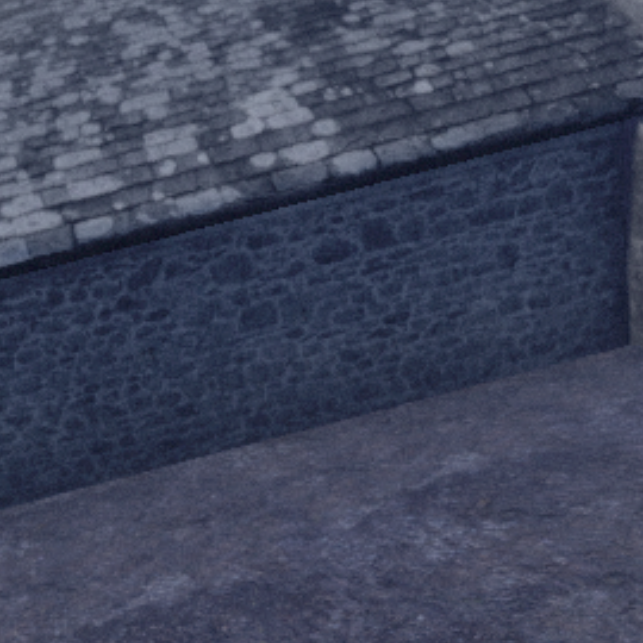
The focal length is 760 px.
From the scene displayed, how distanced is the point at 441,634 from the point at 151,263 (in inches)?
218

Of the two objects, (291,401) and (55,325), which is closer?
(55,325)

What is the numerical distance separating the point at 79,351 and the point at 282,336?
8.10ft

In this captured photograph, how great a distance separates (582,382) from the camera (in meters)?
9.80

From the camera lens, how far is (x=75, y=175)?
9181 millimetres

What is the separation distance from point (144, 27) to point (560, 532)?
837cm

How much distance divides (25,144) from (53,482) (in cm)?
419

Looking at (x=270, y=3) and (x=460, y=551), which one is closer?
(x=460, y=551)

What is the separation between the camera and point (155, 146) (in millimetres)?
9525

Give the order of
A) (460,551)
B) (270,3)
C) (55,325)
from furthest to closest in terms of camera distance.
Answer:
(270,3) > (55,325) > (460,551)

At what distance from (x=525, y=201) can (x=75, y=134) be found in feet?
18.0

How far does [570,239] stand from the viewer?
1047 centimetres

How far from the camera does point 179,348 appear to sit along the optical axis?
9.19 m

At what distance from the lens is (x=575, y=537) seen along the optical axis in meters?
6.19

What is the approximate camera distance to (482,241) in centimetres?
1014

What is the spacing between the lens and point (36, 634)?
5707 millimetres

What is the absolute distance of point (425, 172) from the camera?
9.85 metres

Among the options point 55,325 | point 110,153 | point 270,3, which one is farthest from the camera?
point 270,3

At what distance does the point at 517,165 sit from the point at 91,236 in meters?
5.08

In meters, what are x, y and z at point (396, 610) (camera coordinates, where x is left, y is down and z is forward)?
(-0.54, 2.10, 5.45)

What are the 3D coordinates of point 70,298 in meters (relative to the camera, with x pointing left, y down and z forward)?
(2.94, -0.27, 8.73)

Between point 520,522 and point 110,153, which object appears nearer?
point 520,522

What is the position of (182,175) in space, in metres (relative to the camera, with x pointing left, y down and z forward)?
(1.68, -1.66, 9.26)
